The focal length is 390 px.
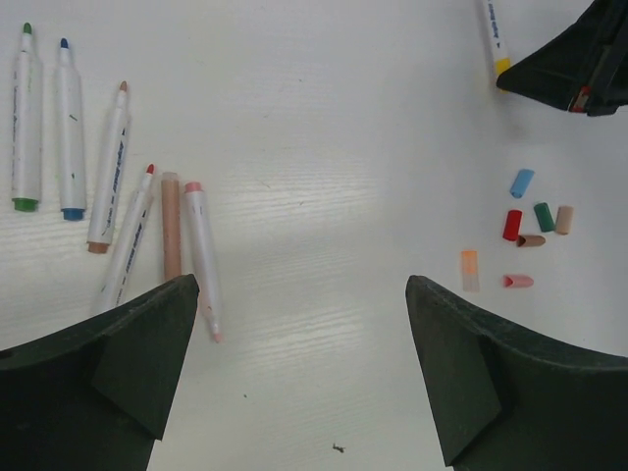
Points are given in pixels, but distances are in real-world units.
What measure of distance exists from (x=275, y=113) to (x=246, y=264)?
4.58 inches

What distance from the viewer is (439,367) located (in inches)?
4.51

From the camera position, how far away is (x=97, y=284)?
24.3cm

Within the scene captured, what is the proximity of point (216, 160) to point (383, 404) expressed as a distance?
24.0 centimetres

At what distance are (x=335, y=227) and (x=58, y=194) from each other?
0.191 metres

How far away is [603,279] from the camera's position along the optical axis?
1.454 feet

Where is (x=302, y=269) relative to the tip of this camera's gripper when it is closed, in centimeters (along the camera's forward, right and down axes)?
(14.9, -0.5, 0.6)

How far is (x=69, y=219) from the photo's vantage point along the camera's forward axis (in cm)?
23.2

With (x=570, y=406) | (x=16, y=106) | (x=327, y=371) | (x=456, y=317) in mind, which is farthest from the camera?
(x=327, y=371)

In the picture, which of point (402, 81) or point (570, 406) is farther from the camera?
point (402, 81)

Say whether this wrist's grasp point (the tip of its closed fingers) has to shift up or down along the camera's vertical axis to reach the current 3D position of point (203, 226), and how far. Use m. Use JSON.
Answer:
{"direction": "up", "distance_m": 0.026}

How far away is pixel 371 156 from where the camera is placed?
0.324 m

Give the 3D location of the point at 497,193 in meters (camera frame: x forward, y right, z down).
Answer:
(0.379, 0.179, -0.047)

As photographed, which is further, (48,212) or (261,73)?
(261,73)

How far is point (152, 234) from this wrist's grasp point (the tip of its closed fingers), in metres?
0.151

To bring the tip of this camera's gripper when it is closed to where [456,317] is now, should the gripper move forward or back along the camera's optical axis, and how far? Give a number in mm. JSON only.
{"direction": "back", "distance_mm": 50}

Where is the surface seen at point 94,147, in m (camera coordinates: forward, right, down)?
(0.242, -0.141, -0.059)

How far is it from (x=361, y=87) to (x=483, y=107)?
0.137 metres

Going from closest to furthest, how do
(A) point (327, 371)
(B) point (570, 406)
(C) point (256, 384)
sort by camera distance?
(B) point (570, 406)
(C) point (256, 384)
(A) point (327, 371)

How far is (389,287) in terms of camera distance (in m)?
0.328

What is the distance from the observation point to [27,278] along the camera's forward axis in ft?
0.748

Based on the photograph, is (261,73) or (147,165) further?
(261,73)

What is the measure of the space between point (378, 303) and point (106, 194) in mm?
218

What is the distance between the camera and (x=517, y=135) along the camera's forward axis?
39.3 cm

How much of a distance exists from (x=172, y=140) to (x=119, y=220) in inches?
2.52

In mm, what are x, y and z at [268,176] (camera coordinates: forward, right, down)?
(289, -36, -49)

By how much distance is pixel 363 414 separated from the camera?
0.317 meters
